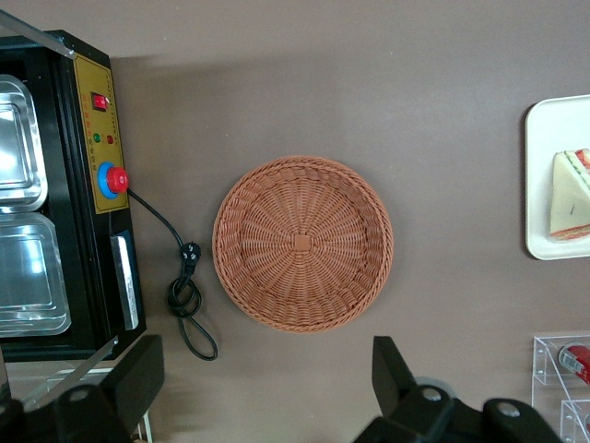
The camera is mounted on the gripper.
The z-distance from the camera to point column 41, row 340 is 22.2 in.
In camera coordinates, point column 216, row 332 has a depth of 26.4 in.
Point column 53, row 251 appears at a camera distance of 21.4 in.
Point column 346, row 216 is at a depth of 23.8 in.
The camera sees point column 385, row 425 at a depth of 3.3 in.
The 3D distance between point column 216, row 332 and point column 41, row 340 comes to 10.8 in.
The camera's distance to point column 195, row 375 comes out to 27.0 in.
